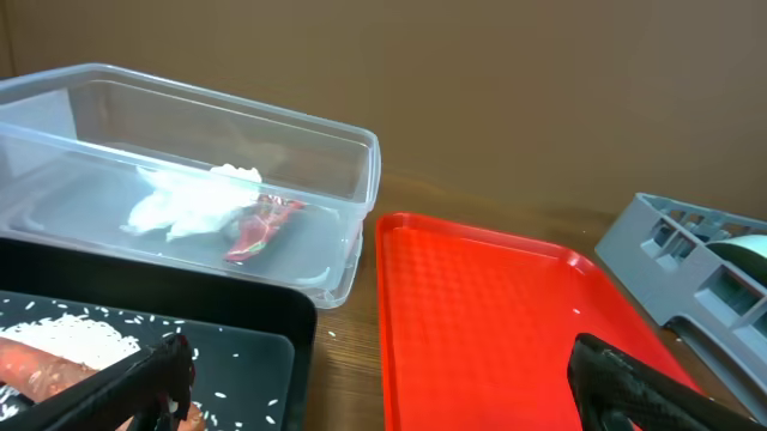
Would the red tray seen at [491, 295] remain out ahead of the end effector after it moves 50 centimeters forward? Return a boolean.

false

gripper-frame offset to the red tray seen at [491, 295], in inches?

4.5 inches to the right / 7.3 inches down / 10.4 inches forward

